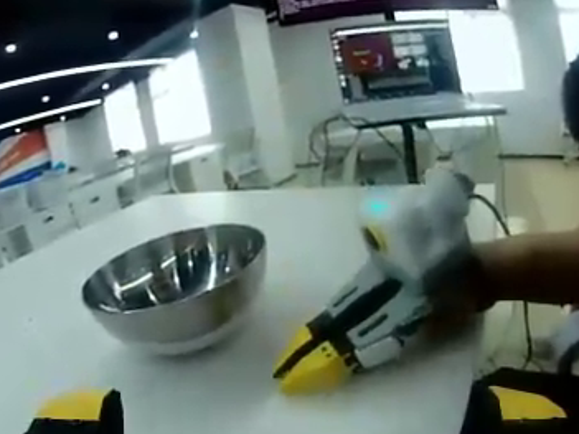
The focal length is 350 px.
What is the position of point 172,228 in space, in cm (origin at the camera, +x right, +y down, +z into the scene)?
(-28.0, 2.6, 80.5)

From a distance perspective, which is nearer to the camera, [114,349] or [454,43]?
[114,349]

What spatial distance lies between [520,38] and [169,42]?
502.1 centimetres

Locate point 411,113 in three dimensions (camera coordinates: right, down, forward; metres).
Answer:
(0.272, -0.235, 0.729)

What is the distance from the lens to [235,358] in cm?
31.2

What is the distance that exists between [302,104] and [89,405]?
16.361 ft

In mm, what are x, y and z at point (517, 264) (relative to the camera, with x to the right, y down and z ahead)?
(192, 39, 248)

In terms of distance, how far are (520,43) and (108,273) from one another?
190.94 inches

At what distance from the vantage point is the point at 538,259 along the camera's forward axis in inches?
9.52

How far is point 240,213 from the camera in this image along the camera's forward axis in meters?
0.813

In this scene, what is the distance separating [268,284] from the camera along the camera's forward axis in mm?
449

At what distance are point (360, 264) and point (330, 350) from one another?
0.710ft

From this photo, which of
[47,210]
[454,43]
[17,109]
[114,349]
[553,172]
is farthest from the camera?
[17,109]

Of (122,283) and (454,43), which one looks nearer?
(122,283)

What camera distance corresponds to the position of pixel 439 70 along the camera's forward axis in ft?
2.794

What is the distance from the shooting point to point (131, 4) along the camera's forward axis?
3.185m

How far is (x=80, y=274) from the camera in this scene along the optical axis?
0.620 metres

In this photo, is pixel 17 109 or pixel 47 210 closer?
pixel 47 210

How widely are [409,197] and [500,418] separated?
0.178 m

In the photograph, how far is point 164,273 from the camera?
1.256 ft

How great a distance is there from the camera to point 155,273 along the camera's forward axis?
37.8 cm

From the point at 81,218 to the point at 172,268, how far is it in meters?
2.277

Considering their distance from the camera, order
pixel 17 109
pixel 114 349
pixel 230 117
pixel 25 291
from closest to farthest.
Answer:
pixel 114 349 < pixel 25 291 < pixel 230 117 < pixel 17 109
